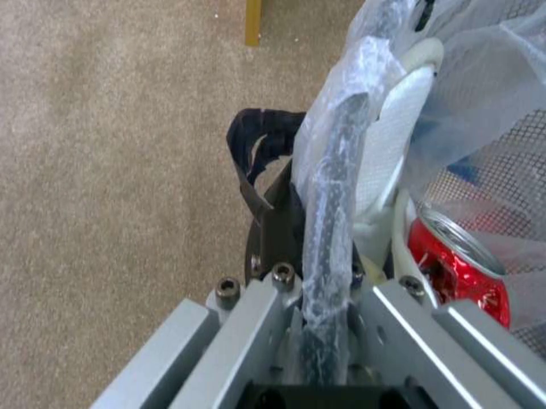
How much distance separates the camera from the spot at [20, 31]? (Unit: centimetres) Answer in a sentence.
Seen from the camera, the spot at [20, 31] lies at a depth of 47.2 centimetres.
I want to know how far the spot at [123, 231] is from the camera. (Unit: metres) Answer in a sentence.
The distance between the lens and the spot at [123, 231] is 0.393 metres.
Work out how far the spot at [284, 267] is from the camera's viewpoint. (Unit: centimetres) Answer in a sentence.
The range from the camera to the spot at [284, 267] is 10.8 centimetres.
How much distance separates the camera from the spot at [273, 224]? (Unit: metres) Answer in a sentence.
The spot at [273, 224] lies at roughly 0.129 metres from the camera.
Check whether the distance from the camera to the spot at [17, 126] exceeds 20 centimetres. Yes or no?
yes
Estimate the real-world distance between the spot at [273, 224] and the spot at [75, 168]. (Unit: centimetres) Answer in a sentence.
Measured point to point, the spot at [273, 224] and the spot at [75, 168] are 41.0 centimetres apart.
